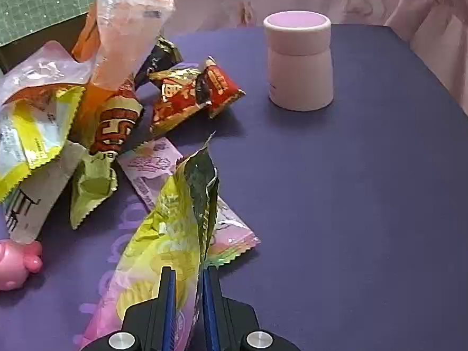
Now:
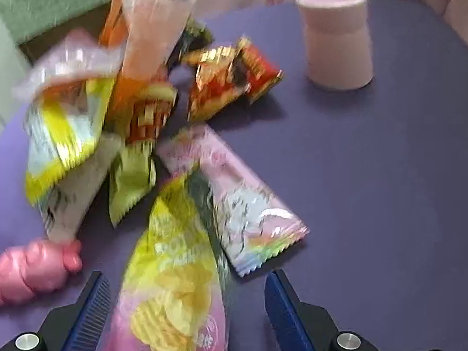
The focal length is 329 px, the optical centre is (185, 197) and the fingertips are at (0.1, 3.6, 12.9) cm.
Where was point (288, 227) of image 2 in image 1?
[240, 237]
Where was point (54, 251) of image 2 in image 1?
[16, 251]
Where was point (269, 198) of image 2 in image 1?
[224, 209]
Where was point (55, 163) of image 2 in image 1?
[22, 165]
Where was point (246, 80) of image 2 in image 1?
[208, 96]
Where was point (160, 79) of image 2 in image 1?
[127, 91]
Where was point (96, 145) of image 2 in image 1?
[62, 151]
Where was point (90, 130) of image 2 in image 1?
[56, 136]
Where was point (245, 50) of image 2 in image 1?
[210, 68]
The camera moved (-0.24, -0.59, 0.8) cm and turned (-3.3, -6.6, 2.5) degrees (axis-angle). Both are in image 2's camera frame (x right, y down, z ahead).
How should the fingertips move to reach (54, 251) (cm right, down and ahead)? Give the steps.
In image 1: (16, 251)
Lens distortion: too large to triangulate
Estimated depth: about 17.2 cm
Right of the camera: about -7.3 cm
Down from the camera: about 3.1 cm
From the fingertips = (right, down, depth) - fingertips = (-7.3, 3.1, 17.2) - (0.1, 3.6, 12.9) = (-7.4, -0.5, 4.3) cm
Between the fingers? no
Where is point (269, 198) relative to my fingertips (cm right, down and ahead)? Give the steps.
In image 1: (224, 209)
Lens distortion: small
With the camera's turn undone = (224, 209) rotated by (3.3, 6.6, -2.5) degrees = (263, 187)
Shift in y = 187 - 198 = -11 px
Pixels from centre = 187 - 197 = -10 px
Depth = (focal length * move down - pixels from centre * move ahead) / shift = (329 * (-0.59) - (-10) * 0.8) / (-11) = (-194.11 - (-8)) / (-11) = -186.11 / (-11) = 16.9 cm
Right of the camera = (x - centre x) * depth / focal length = (269 - 185) * 16.9 / 329 = 4.3 cm
Down from the camera = (y - centre y) * depth / focal length = (198 - 197) * 16.9 / 329 = 0.1 cm
From the fingertips = (right, down, depth) - fingertips = (4.3, 0.1, 16.9) - (0.1, 3.6, 12.9) = (4.2, -3.5, 4.0) cm
Between the fingers? no
